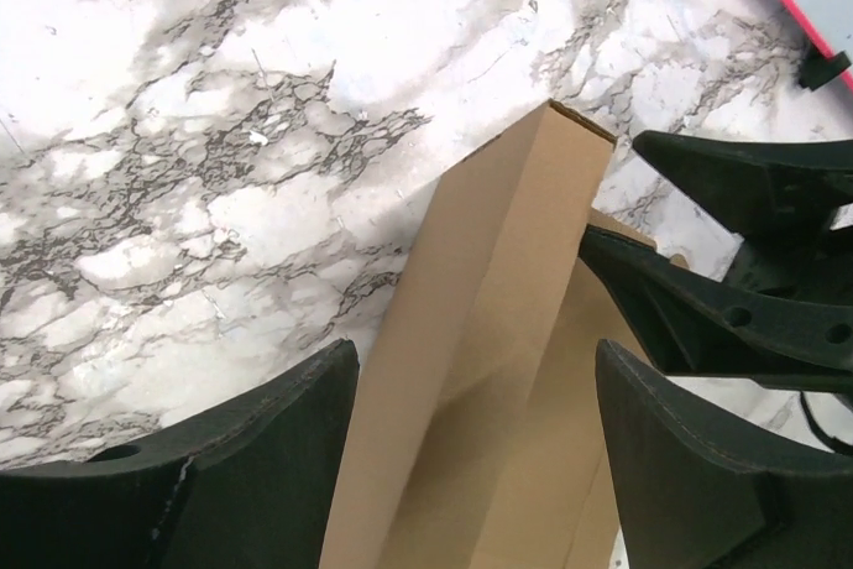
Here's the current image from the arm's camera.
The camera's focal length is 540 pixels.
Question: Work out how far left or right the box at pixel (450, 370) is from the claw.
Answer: It comes to 0.9cm left.

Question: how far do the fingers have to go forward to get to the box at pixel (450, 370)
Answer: About 0.7cm along the axis.

